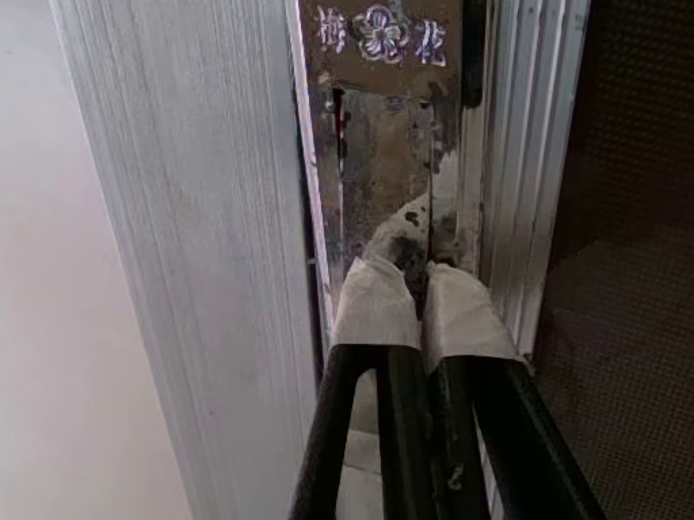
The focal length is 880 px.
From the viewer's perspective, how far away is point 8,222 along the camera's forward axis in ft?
1.928

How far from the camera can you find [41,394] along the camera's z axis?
0.715m

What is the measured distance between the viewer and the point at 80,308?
2.007ft

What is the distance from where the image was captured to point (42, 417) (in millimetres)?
744

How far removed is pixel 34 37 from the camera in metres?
0.469

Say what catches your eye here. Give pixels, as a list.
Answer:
- chrome latch plate (381, 65)

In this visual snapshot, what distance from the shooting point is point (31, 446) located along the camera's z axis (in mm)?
789

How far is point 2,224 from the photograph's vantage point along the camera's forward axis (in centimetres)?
59.1

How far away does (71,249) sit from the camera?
573 mm
